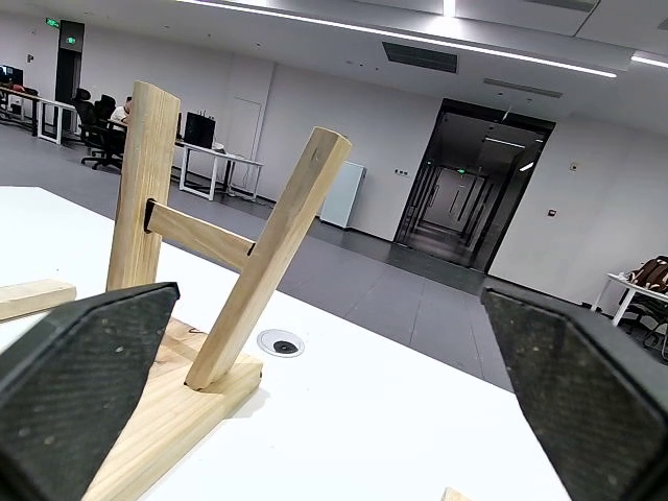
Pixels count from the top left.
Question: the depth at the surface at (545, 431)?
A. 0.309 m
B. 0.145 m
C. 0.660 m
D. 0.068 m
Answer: D. 0.068 m

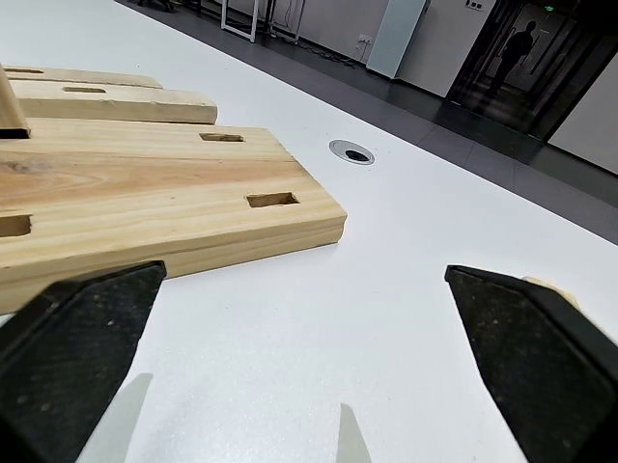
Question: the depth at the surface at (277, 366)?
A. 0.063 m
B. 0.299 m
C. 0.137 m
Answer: C. 0.137 m

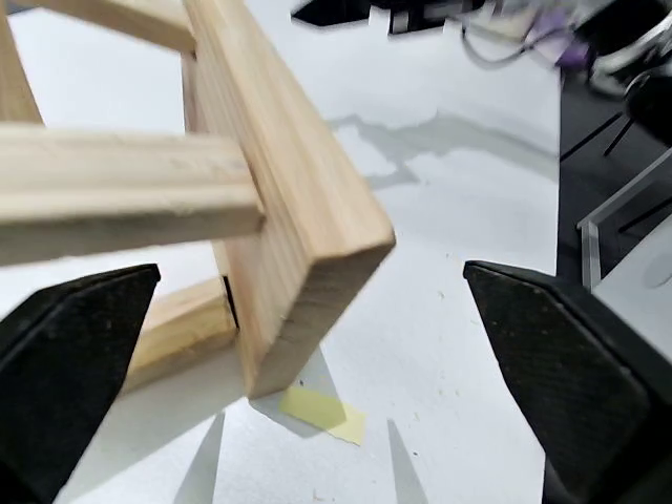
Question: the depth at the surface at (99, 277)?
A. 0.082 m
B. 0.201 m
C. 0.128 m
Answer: A. 0.082 m

